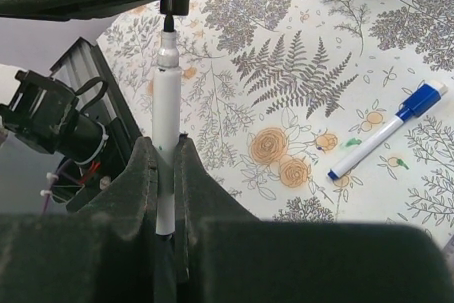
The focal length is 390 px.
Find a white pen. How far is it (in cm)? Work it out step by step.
Pixel: (430, 92)
Endpoints: (330, 177), (441, 83)
Size in the image = √((441 - 330)² + (177 - 83)²) = 145 px
Real size ≈ 11.5 cm
Depth = focal length × real size / size in the image = 390 × 11.5 / 145 = 30.9 cm
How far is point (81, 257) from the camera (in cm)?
3.4
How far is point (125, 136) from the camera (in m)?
0.532
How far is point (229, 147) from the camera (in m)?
0.411
